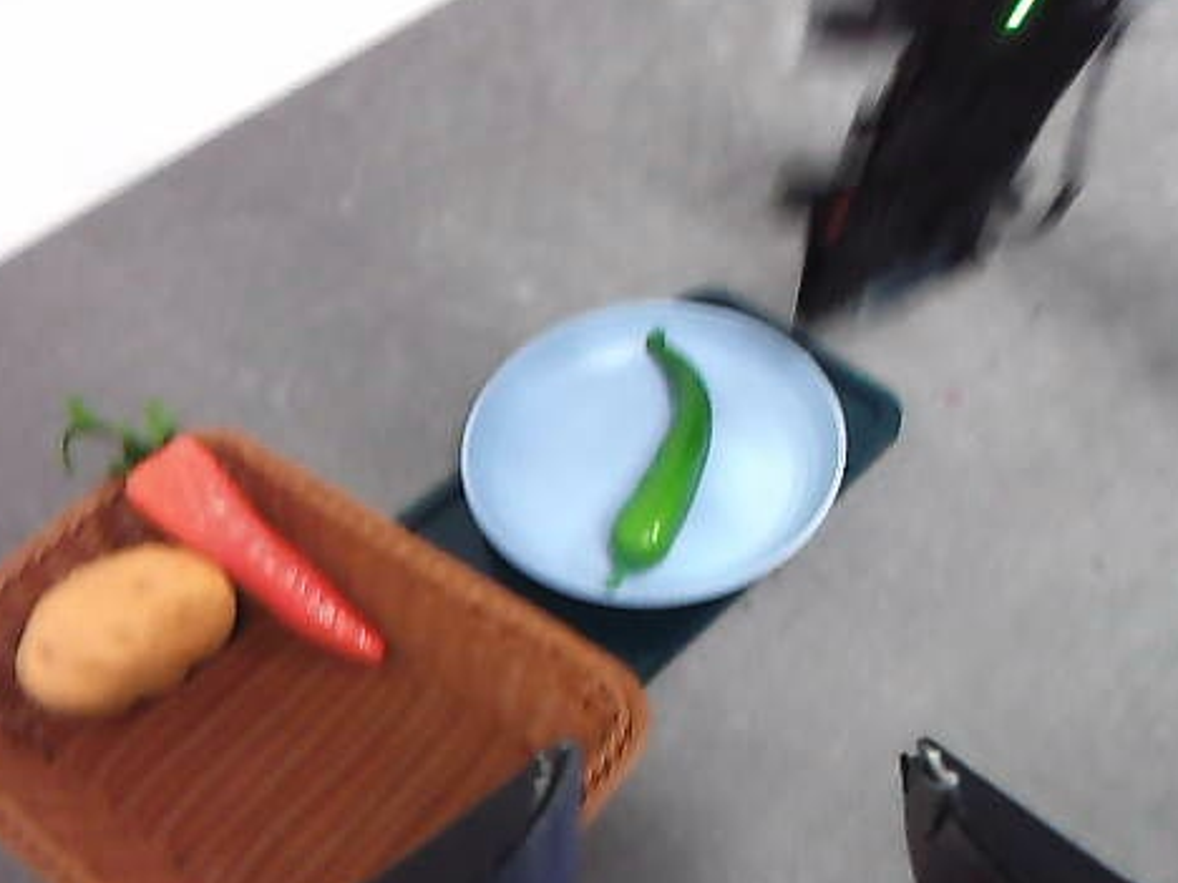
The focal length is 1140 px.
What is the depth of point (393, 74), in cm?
82.4
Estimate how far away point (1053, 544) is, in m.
0.589
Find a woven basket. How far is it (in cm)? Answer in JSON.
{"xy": [300, 801], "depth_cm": 50.3}
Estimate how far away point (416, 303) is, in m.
0.694
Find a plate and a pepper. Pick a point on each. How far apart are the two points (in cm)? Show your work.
Plate: at (779, 436), depth ≈ 62.5 cm
Pepper: at (665, 461), depth ≈ 58.9 cm
Gap in the image plane ≈ 6.2 cm
Depth gap = 62.5 - 58.9 = 3.6 cm
Distance = sqrt(gap in the image plane^2 + depth gap^2) = sqrt(6.2^2 + 3.6^2) = 7.2 cm
